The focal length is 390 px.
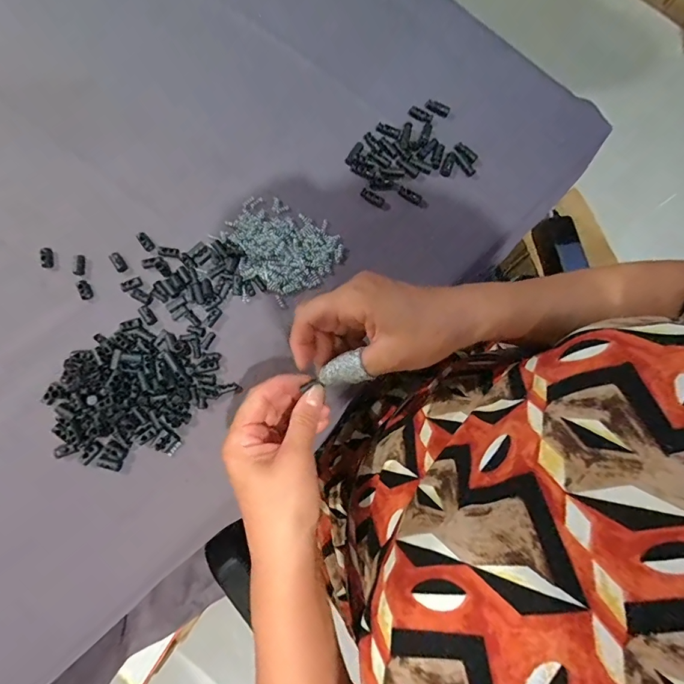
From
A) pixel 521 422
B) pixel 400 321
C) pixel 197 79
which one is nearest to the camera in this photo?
pixel 521 422

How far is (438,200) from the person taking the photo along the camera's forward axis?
0.402 metres

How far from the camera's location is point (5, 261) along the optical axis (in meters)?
0.383

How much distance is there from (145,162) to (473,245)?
35.5 cm

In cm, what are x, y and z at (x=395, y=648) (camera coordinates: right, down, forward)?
(2.6, 15.1, 19.4)

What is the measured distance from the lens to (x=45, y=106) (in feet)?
1.431

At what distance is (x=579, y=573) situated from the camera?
0.591ft

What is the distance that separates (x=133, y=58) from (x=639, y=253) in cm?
145.0

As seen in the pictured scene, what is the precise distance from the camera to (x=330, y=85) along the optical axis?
431mm

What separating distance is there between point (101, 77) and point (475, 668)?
2.014 ft

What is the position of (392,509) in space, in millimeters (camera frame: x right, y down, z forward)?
(37, 121, 285)

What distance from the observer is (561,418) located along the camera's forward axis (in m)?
0.214

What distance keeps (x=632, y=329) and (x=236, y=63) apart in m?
0.474

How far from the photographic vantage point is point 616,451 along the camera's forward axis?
19.2 cm

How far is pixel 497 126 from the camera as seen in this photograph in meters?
0.550

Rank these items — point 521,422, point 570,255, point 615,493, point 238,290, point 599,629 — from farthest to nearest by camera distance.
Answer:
point 570,255 > point 238,290 > point 521,422 > point 615,493 > point 599,629

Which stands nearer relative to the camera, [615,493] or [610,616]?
[610,616]

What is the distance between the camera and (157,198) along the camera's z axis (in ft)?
1.319

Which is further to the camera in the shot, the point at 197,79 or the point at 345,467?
the point at 197,79

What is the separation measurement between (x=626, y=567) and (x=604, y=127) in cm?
47.2

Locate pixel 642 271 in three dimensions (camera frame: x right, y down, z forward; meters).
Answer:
(0.234, -0.055, 0.307)

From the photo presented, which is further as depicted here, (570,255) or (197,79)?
(570,255)
